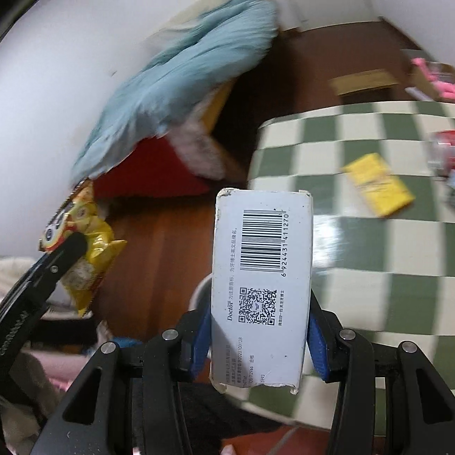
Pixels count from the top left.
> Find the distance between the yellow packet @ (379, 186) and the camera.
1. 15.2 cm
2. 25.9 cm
2
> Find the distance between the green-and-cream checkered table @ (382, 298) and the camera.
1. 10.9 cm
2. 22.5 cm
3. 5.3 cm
2
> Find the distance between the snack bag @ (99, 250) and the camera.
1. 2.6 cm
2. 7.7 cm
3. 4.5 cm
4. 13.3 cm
4
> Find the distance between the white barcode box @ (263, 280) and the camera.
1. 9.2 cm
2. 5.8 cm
1
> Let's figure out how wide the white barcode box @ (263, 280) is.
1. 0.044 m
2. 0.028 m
1
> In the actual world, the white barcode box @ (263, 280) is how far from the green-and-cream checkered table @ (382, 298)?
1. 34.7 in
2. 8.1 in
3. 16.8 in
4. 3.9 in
2
